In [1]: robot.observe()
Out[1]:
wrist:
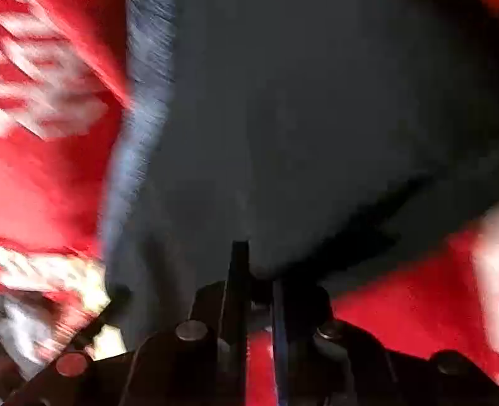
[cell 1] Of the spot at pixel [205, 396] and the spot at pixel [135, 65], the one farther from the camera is the spot at pixel [135, 65].
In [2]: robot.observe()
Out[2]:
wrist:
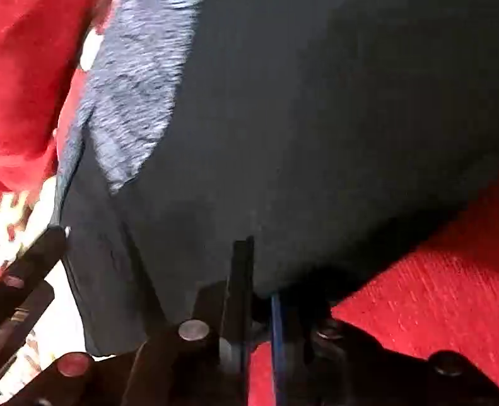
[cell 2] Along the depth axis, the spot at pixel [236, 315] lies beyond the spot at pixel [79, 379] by 0.8 inches.
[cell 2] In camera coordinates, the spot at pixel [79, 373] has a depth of 2.6 inches.
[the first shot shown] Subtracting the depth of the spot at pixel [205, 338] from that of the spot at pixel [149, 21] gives 3.4 inches.
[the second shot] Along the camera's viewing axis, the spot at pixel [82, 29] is 11.1 inches out.
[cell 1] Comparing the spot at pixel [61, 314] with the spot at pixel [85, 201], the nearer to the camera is the spot at pixel [85, 201].
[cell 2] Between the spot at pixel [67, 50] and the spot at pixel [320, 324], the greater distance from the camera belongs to the spot at pixel [67, 50].
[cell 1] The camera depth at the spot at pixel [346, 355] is 3.0 inches.
